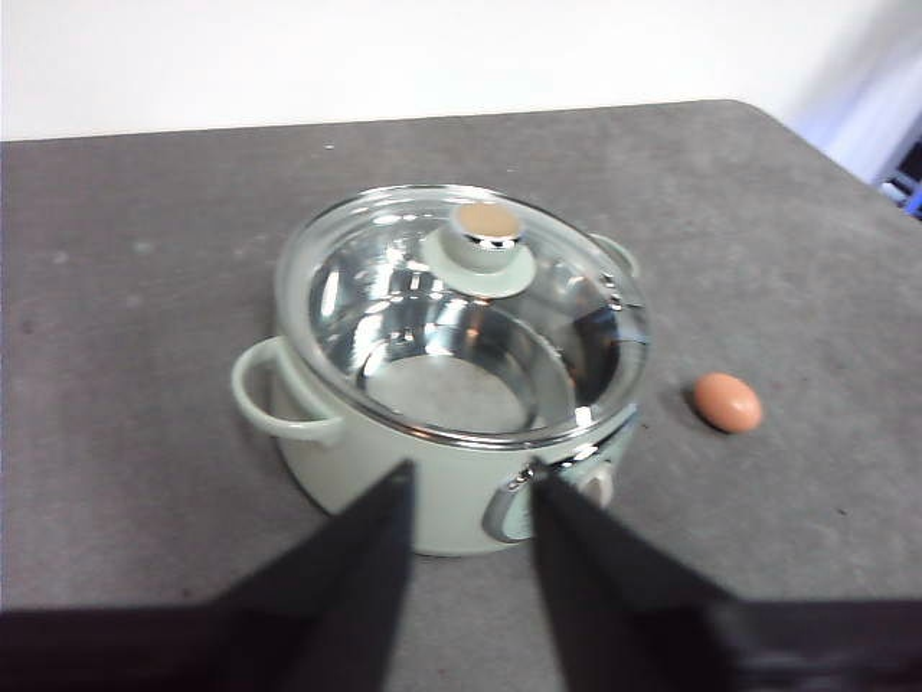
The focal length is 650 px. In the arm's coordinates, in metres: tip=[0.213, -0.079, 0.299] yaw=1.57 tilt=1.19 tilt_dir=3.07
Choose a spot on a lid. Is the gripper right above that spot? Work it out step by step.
Lid: at (476, 323)
Spot straight below the gripper: below the picture
Offset right in the picture ≈ 0.044 m
Offset up in the picture ≈ 0.316 m
Picture right, in the arm's axes = (cos(yaw), sin(yaw)) = (cos(1.57), sin(1.57)) = (0.001, 1.000)
Picture up, in the arm's axes = (-sin(yaw), cos(yaw)) = (-1.000, 0.001)
Move = offset right × picture right + offset up × picture up = 0.044 × (0.001, 1.000) + 0.316 × (-1.000, 0.001) = (-0.316, 0.044) m
Goal = tip + move = (0.213, -0.079) + (-0.316, 0.044) = (-0.103, -0.035) m
Distance to move = √((-0.316)² + 0.044²) = 0.319 m
Lined up (within 0.02 m)? 0.319 ≥ 0.02, so no
